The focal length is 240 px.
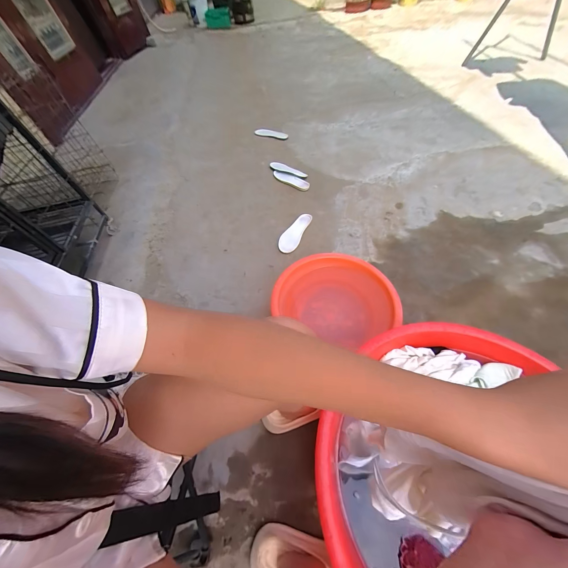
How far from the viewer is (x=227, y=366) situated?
18.9 centimetres

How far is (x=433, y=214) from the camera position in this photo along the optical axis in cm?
103.5

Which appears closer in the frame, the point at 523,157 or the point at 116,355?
the point at 116,355

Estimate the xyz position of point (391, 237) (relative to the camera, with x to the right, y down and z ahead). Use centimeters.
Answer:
(44.2, -19.3, 98.9)

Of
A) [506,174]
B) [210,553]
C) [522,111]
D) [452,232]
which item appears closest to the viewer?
[210,553]

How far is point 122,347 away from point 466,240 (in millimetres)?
1173

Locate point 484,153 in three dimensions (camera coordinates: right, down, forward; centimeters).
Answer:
(108.6, -70.3, 129.5)

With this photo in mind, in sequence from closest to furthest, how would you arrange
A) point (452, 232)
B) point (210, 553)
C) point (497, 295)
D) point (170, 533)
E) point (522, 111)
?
point (170, 533) → point (210, 553) → point (497, 295) → point (452, 232) → point (522, 111)

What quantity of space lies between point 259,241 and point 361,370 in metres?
0.881

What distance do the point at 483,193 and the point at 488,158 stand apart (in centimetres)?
34.1

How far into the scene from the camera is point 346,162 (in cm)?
133.4

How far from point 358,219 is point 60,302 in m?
1.034

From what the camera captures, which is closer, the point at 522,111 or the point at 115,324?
the point at 115,324

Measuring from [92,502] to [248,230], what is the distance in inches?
36.08

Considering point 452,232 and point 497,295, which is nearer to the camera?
point 497,295

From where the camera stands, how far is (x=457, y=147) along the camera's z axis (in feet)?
4.425

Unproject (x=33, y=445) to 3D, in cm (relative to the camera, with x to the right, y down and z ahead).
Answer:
(-16.3, 10.5, 15.5)

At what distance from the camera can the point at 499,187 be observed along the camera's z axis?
44.42 inches

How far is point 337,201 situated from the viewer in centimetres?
111.1

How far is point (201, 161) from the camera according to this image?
1505mm

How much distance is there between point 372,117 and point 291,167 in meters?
0.743

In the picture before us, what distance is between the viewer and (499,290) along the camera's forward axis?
826 millimetres
